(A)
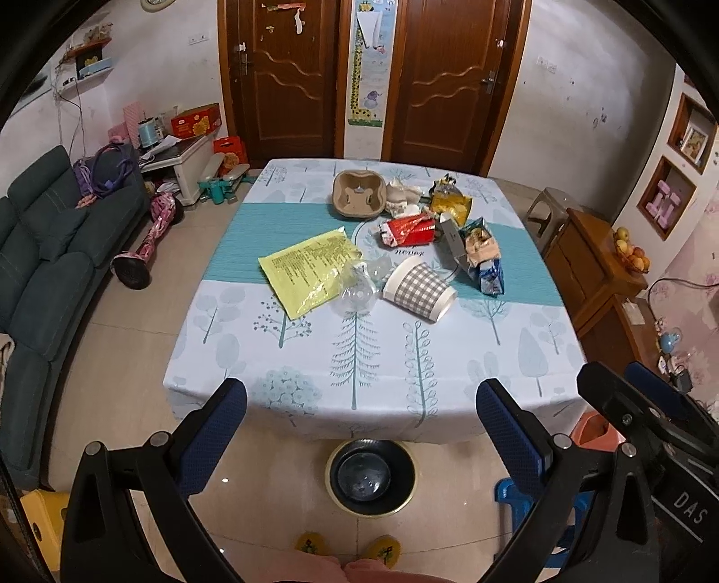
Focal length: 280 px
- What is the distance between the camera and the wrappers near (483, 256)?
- About 38.8 centimetres.
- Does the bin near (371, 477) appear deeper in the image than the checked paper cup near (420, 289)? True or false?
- True.
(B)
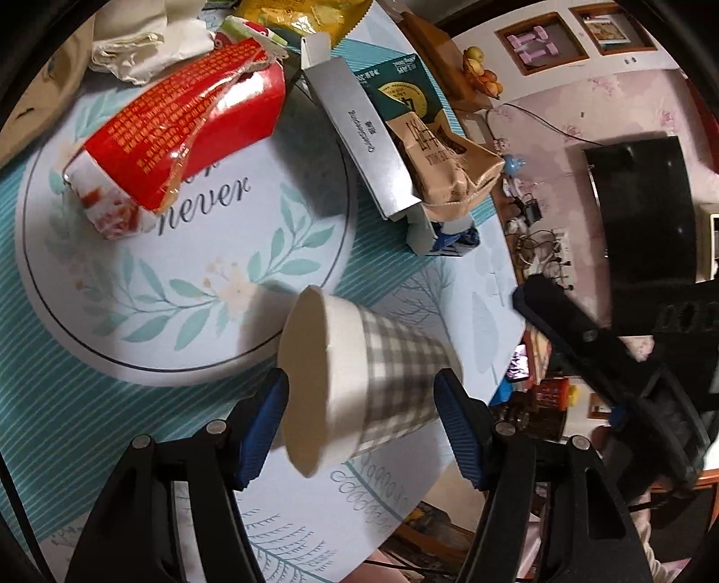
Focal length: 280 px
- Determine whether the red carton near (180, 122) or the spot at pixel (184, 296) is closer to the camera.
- The red carton near (180, 122).
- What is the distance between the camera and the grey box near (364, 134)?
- About 11.0 centimetres.
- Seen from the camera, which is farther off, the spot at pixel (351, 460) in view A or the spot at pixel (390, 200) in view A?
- The spot at pixel (351, 460) in view A.
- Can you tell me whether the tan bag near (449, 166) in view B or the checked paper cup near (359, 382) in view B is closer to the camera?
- The checked paper cup.
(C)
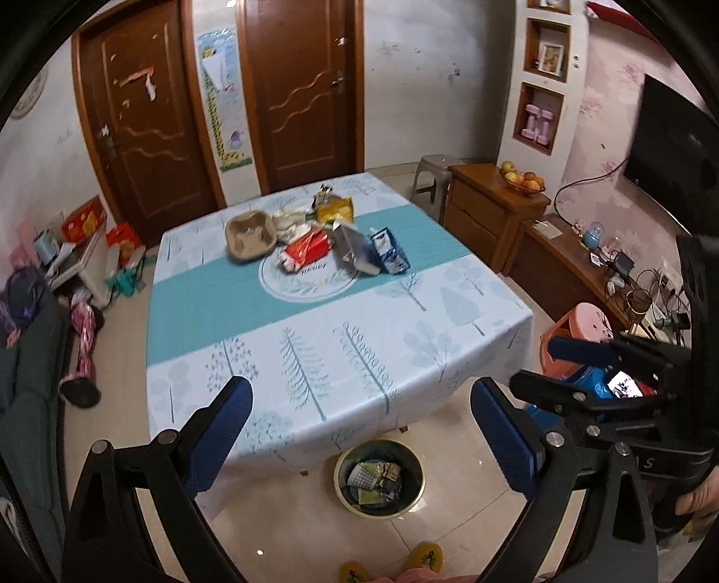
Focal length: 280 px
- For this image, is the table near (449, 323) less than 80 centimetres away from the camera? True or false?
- True.
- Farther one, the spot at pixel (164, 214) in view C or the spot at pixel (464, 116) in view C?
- The spot at pixel (464, 116) in view C.
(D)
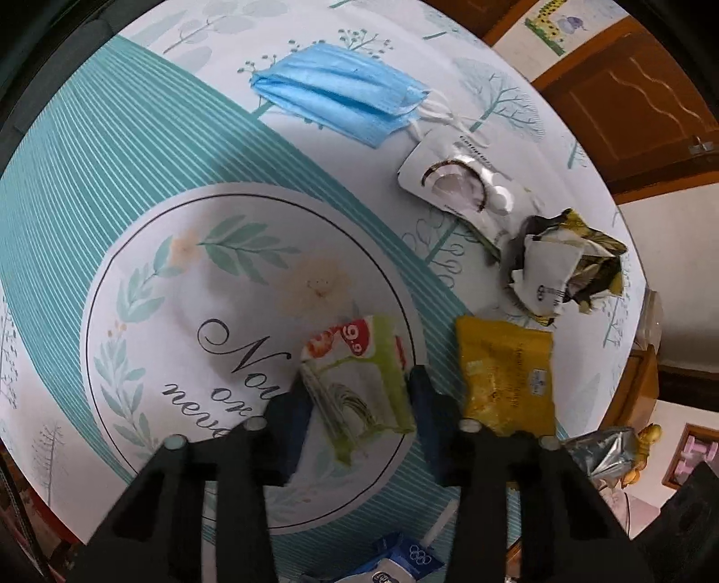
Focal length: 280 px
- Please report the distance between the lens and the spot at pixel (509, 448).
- About 6.4 centimetres.
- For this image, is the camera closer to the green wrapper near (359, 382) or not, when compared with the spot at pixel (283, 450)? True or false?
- False.
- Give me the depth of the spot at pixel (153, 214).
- About 9.3 centimetres.
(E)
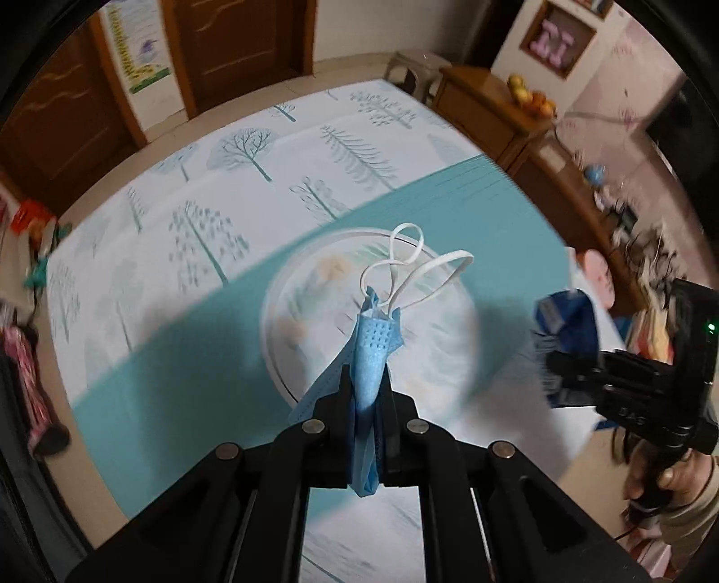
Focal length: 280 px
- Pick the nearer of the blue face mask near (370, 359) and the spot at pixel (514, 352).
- The blue face mask near (370, 359).
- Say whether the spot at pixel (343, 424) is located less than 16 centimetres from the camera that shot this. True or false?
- True.
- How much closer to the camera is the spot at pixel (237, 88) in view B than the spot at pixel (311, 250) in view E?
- 16.3 centimetres.
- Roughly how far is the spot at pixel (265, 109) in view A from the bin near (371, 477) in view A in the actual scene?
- About 242.4 centimetres.
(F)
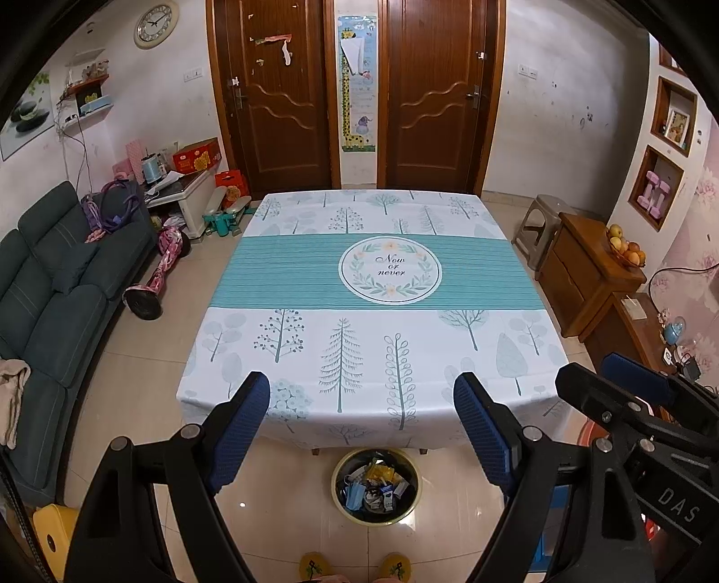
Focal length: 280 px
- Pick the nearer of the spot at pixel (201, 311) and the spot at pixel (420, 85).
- The spot at pixel (201, 311).
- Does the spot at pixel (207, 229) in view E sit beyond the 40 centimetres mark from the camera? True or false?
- False.
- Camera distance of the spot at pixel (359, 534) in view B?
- About 14.9 centimetres.
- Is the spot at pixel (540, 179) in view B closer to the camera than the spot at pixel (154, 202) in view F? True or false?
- True.
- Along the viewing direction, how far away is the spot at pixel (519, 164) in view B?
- About 113.3 centimetres.
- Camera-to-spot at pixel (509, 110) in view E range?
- About 75.5 centimetres.
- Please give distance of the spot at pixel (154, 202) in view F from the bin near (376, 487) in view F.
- About 205.9 centimetres.
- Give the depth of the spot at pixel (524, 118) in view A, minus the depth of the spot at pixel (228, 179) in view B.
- 139.2 centimetres.
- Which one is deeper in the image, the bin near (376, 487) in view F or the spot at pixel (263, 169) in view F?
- The spot at pixel (263, 169) in view F.
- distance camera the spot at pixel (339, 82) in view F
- About 143.3 centimetres.
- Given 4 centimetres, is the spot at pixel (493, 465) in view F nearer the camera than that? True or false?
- False.
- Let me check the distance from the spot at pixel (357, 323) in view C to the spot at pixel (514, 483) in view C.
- About 35.9 centimetres.
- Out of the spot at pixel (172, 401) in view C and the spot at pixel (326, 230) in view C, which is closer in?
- The spot at pixel (172, 401) in view C.
